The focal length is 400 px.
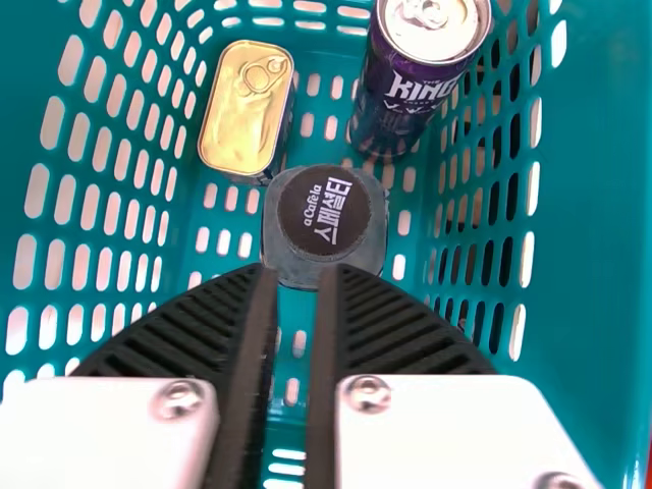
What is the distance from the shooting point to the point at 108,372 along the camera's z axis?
78 millimetres

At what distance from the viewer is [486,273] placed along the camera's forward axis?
21.7cm

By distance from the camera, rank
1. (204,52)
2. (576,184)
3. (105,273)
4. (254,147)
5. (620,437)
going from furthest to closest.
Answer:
(204,52) > (254,147) > (105,273) > (576,184) > (620,437)

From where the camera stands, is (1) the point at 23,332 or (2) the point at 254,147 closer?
(1) the point at 23,332

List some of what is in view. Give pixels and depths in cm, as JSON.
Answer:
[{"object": "gold-lidded tin", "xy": [246, 106], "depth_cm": 28.5}, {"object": "purple can", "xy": [408, 87], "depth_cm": 20.2}]

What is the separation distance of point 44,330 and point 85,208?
67mm

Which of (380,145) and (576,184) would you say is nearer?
(576,184)

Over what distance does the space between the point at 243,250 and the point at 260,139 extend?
94 millimetres

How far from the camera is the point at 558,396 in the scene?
0.146 m

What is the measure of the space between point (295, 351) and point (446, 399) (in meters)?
0.265

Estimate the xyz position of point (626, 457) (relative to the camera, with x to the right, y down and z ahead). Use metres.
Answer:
(0.089, 0.065, 0.117)

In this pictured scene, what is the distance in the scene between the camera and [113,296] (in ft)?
0.813

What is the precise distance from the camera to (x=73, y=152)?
205 millimetres

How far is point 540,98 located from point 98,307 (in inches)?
10.50

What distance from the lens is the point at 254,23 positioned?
31.8cm

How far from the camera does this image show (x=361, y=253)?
0.170 meters

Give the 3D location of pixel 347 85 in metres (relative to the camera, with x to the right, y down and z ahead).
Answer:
(0.019, -0.132, 0.341)

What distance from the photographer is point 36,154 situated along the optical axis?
18.2 centimetres
